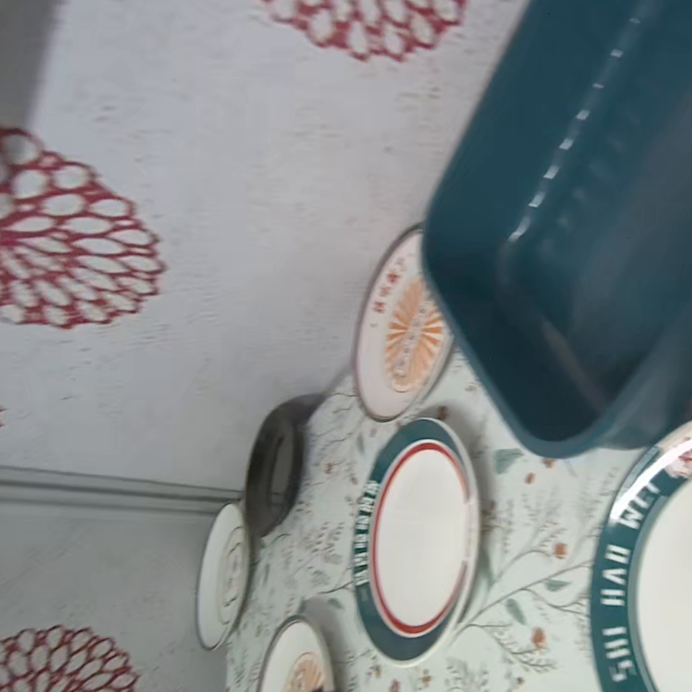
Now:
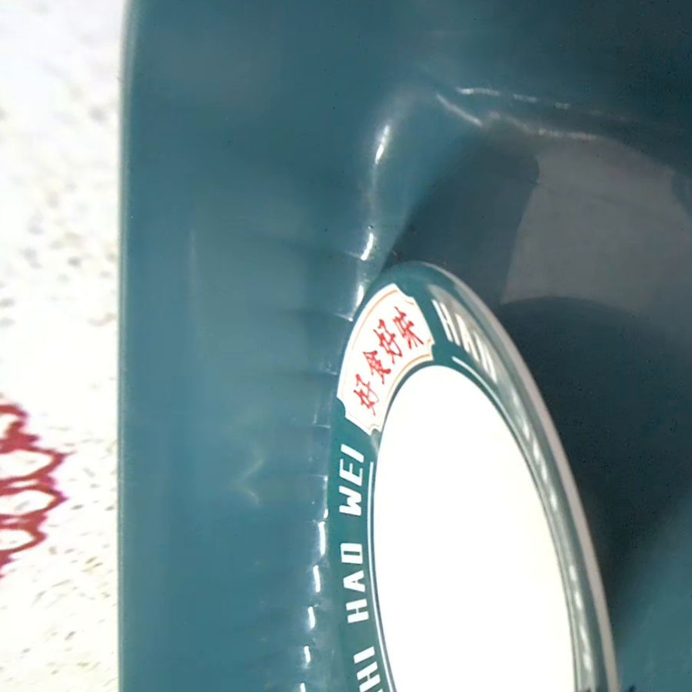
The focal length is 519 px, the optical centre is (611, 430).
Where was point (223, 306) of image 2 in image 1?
out of view
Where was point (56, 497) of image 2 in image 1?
[458, 18]
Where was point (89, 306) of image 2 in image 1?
out of view
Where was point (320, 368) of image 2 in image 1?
out of view
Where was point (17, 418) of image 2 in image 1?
out of view
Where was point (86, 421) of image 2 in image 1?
out of view
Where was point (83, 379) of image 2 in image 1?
out of view
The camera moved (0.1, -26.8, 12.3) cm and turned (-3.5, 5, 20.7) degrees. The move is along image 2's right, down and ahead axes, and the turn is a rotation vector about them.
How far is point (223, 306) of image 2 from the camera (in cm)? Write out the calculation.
Match in image 1: out of view, so can't triangulate
Depth ≈ 15.9 cm
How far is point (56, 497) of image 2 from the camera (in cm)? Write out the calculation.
Match in image 1: (458, 18)
Lens distortion: small, but non-square pixels can throw off triangulation
Depth ≈ 22.4 cm
